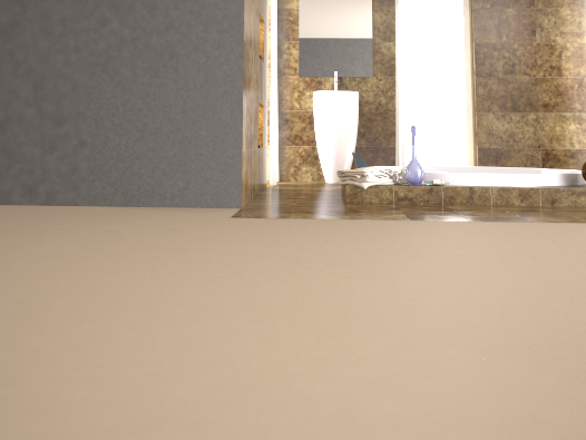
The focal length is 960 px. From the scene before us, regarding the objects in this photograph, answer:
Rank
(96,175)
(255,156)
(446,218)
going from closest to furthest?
(446,218), (96,175), (255,156)

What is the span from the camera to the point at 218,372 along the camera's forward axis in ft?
6.61

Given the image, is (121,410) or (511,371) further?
(511,371)

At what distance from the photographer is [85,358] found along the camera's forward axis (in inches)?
83.4

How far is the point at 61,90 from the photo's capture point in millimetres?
6299

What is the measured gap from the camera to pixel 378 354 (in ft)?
7.20

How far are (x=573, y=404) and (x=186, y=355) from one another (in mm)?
778

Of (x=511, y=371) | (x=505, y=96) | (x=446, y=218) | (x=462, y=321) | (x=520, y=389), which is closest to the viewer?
(x=520, y=389)

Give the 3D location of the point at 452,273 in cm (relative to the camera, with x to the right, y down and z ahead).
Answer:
(54, 17, 346)

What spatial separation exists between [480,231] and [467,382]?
10.2ft

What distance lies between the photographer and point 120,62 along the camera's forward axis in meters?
6.27

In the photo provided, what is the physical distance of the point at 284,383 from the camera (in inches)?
76.4

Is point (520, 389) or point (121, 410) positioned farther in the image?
point (520, 389)

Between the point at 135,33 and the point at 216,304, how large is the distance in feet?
12.6

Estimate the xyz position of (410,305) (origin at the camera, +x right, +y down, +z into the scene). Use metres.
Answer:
(0.32, 0.22, 2.81)

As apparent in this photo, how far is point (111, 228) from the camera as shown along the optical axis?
4.88 m

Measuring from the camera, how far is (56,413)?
172 centimetres

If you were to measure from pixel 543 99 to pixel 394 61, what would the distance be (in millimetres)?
1546

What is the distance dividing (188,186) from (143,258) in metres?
2.61

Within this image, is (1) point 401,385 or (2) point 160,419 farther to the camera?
(1) point 401,385

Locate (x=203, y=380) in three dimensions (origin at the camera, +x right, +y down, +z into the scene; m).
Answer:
(-0.17, 0.29, 1.95)

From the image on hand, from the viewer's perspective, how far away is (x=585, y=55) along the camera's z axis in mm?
9905

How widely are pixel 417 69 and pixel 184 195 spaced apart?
4.34 meters
